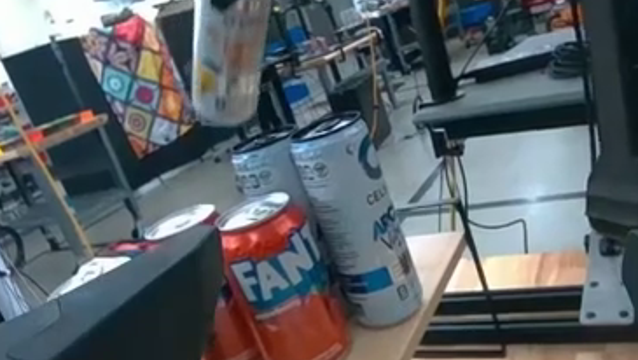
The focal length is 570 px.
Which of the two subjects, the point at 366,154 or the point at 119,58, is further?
the point at 119,58

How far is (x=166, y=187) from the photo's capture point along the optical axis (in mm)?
5513

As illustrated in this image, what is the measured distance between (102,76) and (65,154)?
1.478m

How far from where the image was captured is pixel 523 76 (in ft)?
3.357

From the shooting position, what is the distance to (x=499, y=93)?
96.9cm

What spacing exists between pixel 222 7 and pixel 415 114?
2.185 feet

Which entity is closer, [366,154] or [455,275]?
[366,154]

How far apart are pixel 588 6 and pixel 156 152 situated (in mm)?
5843

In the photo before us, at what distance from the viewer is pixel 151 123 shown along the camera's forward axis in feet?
19.657

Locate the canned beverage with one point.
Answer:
(229, 42)

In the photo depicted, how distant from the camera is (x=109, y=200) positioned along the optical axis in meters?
4.403

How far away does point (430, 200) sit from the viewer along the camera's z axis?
10.503 ft

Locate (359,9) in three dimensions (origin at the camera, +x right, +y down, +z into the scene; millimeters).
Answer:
(383, -1596, 5219)

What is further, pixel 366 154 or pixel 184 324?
pixel 366 154

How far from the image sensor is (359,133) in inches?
15.62

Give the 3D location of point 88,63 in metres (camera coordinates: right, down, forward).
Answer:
(-2.174, -1.111, 5.546)

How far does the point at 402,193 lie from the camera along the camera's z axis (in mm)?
3443

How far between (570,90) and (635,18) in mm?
445
